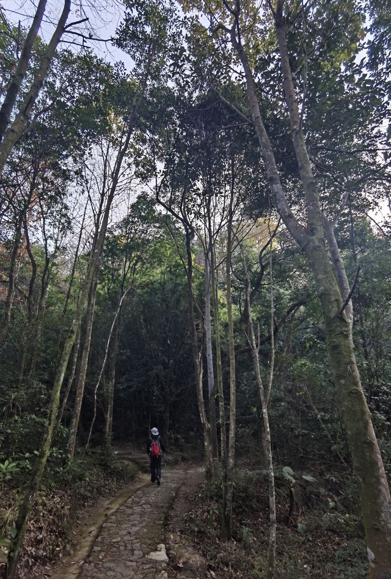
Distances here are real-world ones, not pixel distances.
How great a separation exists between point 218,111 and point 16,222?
24.1 feet

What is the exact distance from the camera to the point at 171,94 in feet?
26.8

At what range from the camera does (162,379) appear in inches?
594

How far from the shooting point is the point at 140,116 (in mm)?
8867

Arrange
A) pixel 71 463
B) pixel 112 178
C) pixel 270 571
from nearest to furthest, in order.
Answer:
pixel 270 571, pixel 71 463, pixel 112 178

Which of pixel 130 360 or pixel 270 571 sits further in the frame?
pixel 130 360

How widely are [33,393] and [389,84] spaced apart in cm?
1147

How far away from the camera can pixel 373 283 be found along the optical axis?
9.70 m

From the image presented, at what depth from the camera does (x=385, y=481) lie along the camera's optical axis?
2.45 m

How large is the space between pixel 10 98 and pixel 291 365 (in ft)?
31.5

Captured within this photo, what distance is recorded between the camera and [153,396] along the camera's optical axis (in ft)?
50.3

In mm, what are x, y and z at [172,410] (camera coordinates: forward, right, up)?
(16141, -1284, -6796)

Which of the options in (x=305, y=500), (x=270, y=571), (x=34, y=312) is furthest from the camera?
(x=34, y=312)

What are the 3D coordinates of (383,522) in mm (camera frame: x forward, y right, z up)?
(2299, 1499, -1860)

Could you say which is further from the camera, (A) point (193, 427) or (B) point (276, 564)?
(A) point (193, 427)

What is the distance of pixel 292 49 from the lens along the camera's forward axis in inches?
218

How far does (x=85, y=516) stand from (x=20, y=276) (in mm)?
12972

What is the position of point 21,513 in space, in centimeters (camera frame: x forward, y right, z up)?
(359, -218, -279)

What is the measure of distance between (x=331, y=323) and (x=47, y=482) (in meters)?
6.11

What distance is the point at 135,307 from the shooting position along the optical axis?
53.3 feet

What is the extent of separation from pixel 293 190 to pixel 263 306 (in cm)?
527

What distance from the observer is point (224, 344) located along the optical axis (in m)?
13.2
